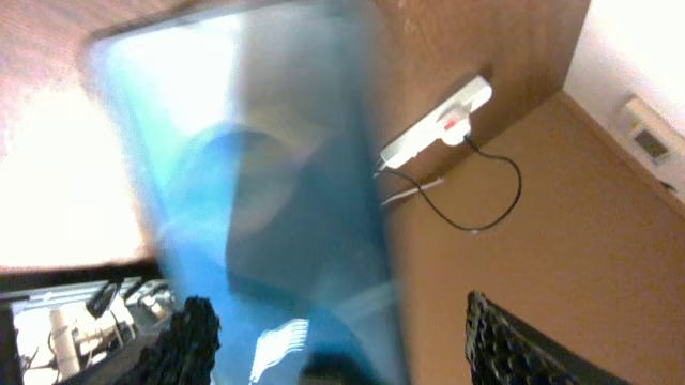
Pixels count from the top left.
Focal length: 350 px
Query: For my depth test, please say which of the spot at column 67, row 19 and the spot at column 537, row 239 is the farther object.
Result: The spot at column 537, row 239, by depth.
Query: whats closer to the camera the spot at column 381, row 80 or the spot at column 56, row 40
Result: The spot at column 56, row 40 sits closer.
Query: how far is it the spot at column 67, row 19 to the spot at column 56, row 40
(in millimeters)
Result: Straight line: 16mm.
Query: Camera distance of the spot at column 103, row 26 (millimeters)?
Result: The spot at column 103, row 26 sits about 215mm away.
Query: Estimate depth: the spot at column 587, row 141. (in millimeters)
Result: It's about 827mm away.
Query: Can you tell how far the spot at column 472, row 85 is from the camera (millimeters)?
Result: Close to 554mm.
